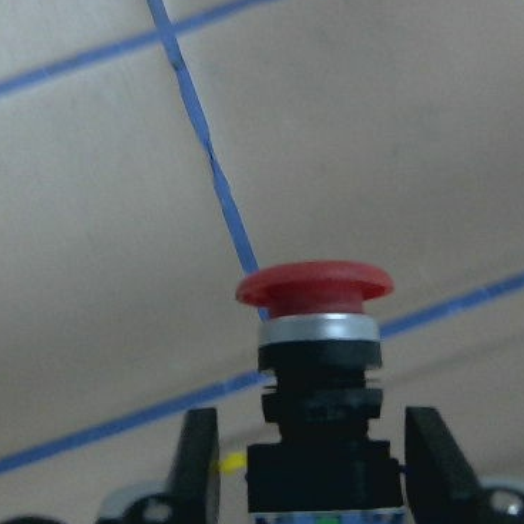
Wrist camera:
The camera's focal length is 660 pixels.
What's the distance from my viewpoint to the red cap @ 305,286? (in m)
I'd estimate 0.15 metres.

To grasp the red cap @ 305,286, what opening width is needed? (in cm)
Approximately 1 centimetre.

